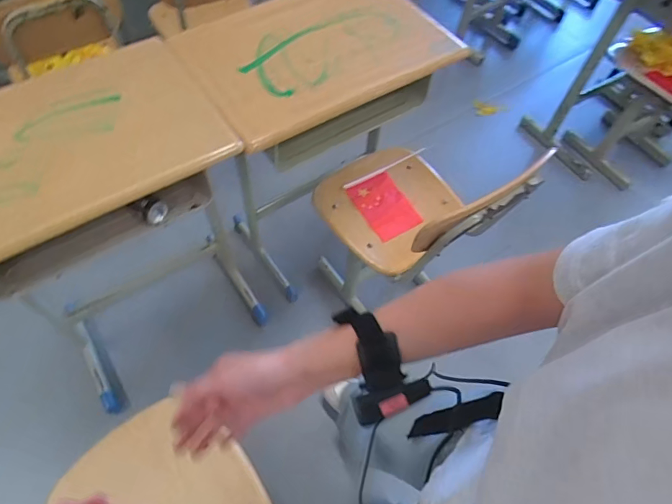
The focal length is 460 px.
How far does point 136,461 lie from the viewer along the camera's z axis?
877 mm

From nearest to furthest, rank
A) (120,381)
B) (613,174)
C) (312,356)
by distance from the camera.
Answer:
(312,356), (120,381), (613,174)

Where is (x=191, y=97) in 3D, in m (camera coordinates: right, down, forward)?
(-0.301, -0.322, 0.937)

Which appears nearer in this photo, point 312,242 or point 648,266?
point 648,266

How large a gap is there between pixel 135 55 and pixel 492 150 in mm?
1561

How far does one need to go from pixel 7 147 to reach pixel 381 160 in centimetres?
90.5

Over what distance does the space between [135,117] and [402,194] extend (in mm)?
715

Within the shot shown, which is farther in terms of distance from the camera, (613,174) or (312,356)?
(613,174)

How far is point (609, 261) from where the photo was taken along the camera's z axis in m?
0.29

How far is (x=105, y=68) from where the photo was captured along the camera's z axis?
0.95 meters

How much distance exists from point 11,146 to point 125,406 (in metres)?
0.87

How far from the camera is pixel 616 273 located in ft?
0.91

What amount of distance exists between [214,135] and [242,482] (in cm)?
68.6

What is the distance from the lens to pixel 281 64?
99.5 cm

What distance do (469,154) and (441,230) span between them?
1301mm

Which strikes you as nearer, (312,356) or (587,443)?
(587,443)

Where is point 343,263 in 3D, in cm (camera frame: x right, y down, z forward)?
(2.5, 3.8, 155.2)

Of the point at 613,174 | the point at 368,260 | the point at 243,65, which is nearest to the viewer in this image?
the point at 243,65

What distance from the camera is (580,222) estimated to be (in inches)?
80.08

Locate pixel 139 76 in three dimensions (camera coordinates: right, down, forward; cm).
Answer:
(-41.8, -37.2, 95.1)

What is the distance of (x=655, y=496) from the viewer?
19.3 centimetres

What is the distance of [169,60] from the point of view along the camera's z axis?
995 mm

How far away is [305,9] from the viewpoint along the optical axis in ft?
3.87
